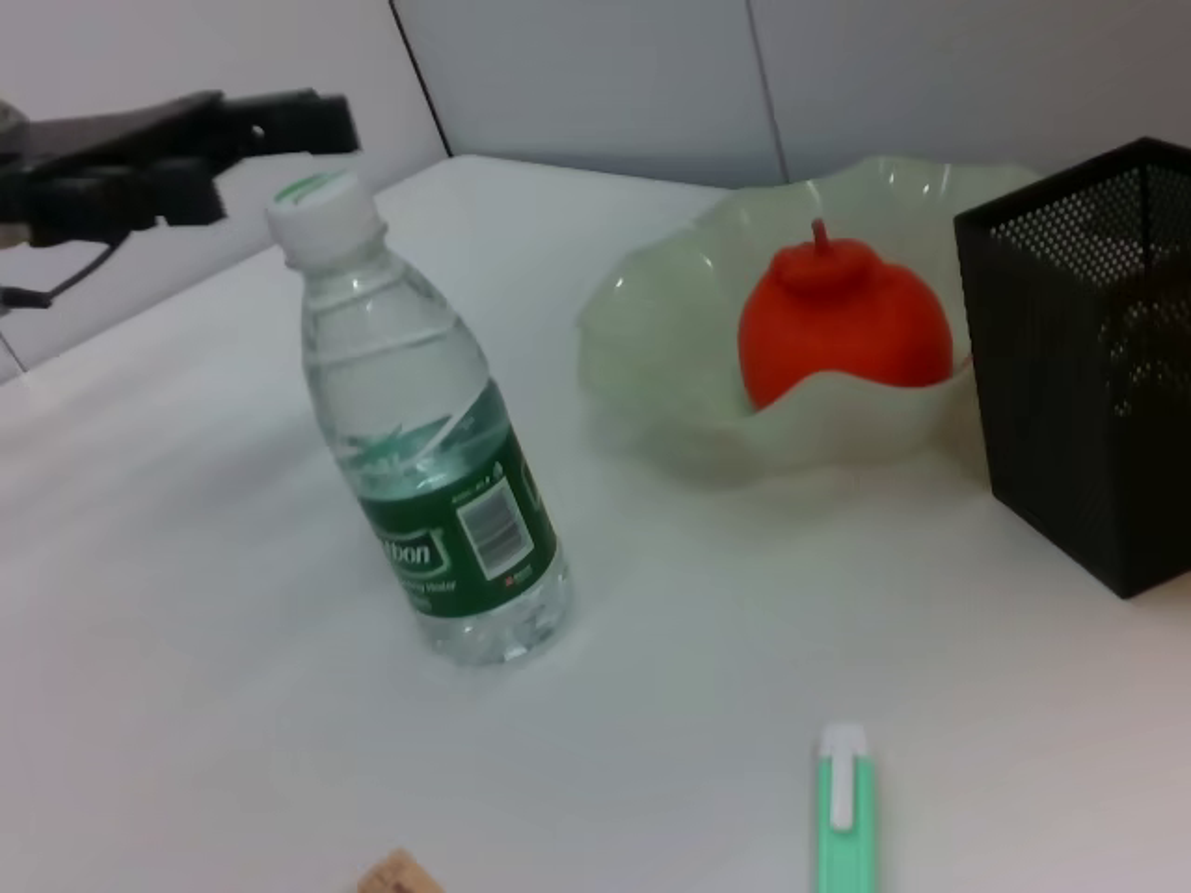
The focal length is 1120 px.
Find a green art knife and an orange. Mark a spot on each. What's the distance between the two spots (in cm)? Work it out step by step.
Green art knife: at (842, 819), depth ≈ 30.0 cm
Orange: at (847, 326), depth ≈ 43.2 cm
Gap across the image ≈ 14.8 cm
Depth gap = 43.2 - 30.0 = 13.2 cm
Straight-line distance = √(gap across the image² + depth gap²) = √(14.8² + 13.2²) = 19.8 cm
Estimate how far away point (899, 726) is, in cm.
33.0
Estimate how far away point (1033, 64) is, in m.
0.56
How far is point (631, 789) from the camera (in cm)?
34.0
